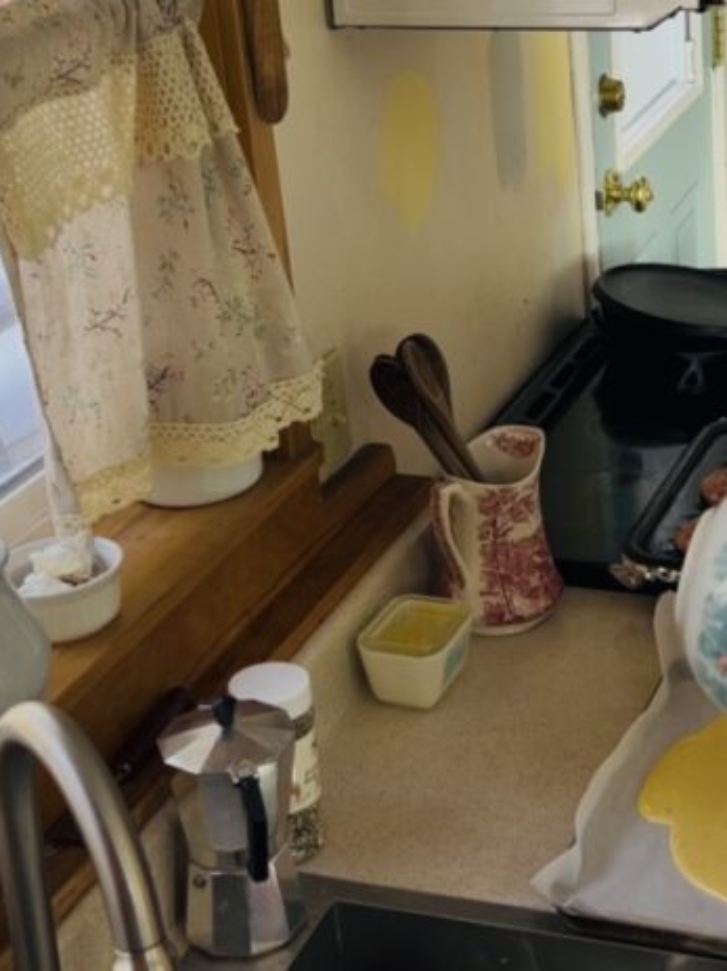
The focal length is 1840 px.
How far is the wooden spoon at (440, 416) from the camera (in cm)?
167.4
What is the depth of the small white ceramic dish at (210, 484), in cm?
150.4
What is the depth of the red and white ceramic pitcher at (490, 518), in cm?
163.9
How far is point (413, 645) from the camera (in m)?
1.56
